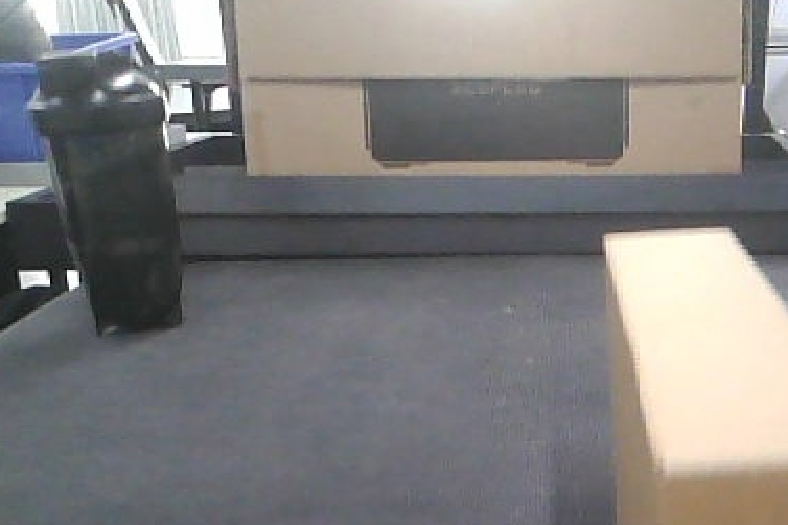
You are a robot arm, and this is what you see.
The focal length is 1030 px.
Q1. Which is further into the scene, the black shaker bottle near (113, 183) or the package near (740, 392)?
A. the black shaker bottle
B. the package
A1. A

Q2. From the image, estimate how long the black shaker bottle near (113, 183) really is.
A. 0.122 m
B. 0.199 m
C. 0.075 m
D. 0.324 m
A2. B

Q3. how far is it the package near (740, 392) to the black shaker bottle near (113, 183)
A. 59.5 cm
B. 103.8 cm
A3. A

